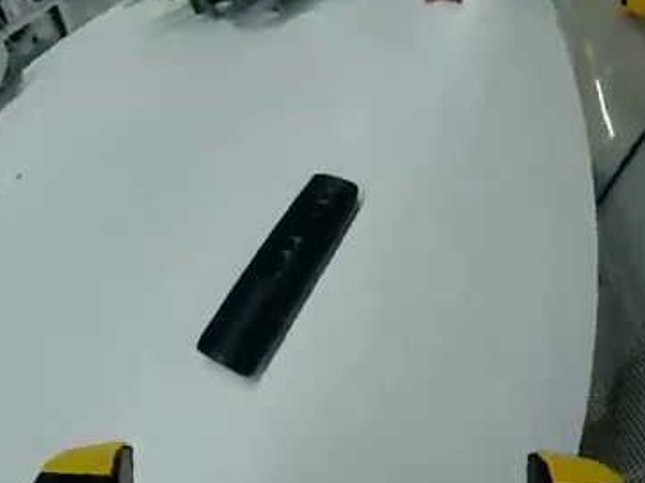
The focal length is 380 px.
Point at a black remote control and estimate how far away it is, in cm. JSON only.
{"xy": [240, 338], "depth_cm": 20.6}
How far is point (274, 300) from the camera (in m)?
0.219
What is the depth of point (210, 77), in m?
0.396
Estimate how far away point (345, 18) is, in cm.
47.4
